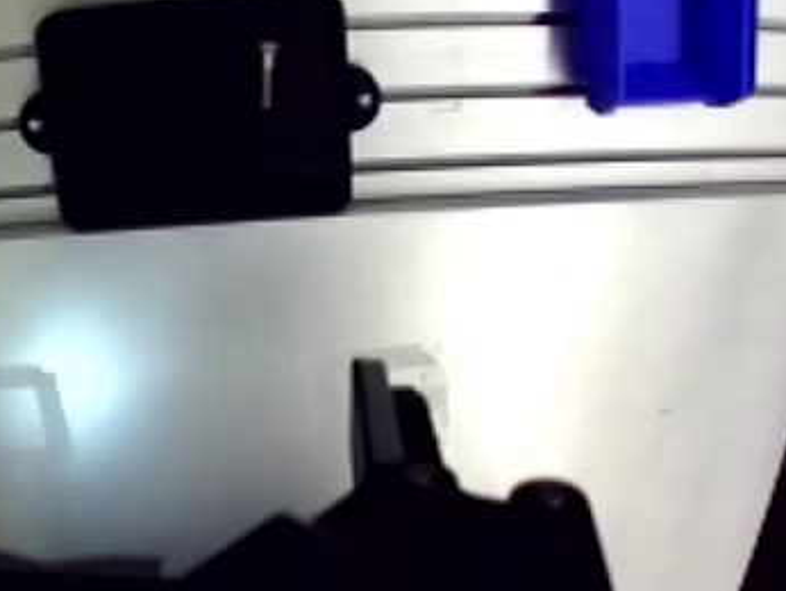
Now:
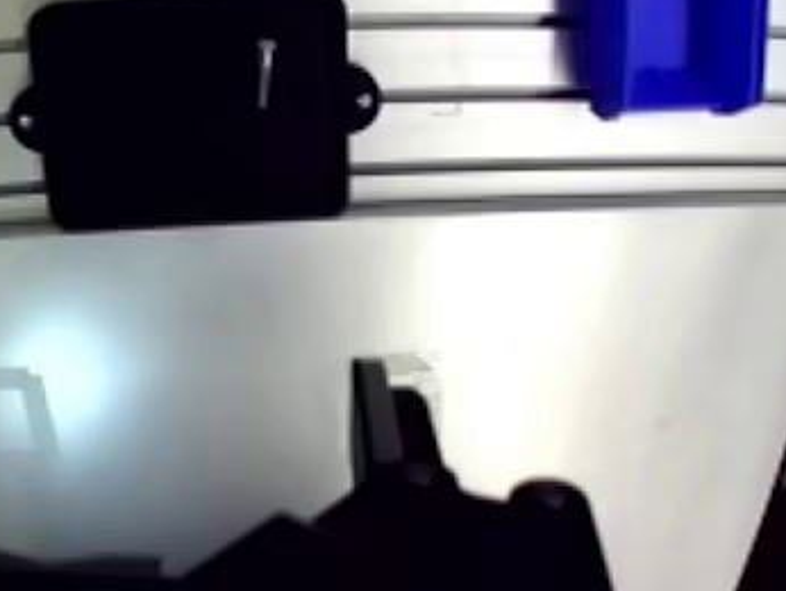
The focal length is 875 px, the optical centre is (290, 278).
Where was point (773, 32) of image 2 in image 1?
[764, 25]
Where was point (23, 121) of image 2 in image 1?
[33, 125]
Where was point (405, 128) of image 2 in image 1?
[406, 126]
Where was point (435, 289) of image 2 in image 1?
[438, 284]
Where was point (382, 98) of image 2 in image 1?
[382, 97]
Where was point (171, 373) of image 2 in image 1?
[181, 370]
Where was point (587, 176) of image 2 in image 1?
[585, 170]
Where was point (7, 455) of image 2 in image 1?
[21, 453]
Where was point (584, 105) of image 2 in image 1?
[581, 100]
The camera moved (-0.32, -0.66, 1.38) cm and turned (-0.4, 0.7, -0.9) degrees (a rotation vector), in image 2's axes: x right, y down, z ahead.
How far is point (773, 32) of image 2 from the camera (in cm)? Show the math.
Match in image 1: (764, 25)
Lens distortion: too large to triangulate
Estimated depth ~ 54.9 cm
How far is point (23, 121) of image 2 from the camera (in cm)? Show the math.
Match in image 1: (33, 125)
Lens distortion: too large to triangulate
Estimated depth ~ 54.7 cm
